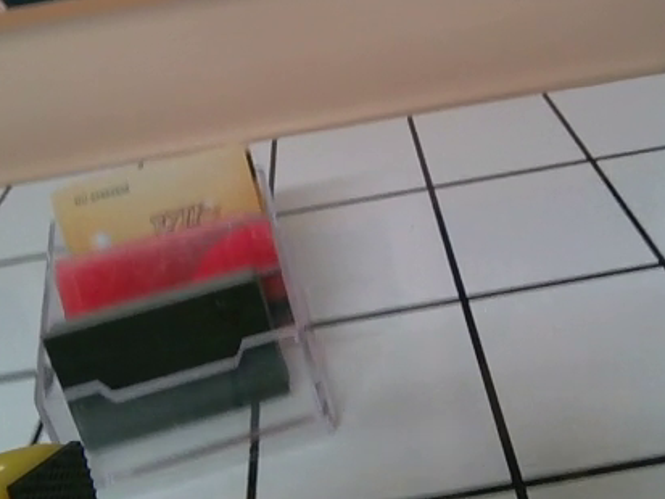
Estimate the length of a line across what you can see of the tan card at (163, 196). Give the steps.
Real span: about 9.2 cm
Edges: (57, 221), (253, 176)
Apparent span = sqrt((253 - 57)^2 + (221 - 176)^2) = 201 px
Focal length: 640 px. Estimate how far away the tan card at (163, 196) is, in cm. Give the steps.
Depth = focal length * real span / apparent span = 640 * 9.2 / 201 = 29.3 cm
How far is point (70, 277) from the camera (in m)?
0.27
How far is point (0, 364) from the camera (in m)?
0.32
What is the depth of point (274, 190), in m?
0.41
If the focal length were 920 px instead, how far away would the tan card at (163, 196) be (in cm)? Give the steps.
Depth = focal length * real span / apparent span = 920 * 9.2 / 201 = 42.1 cm
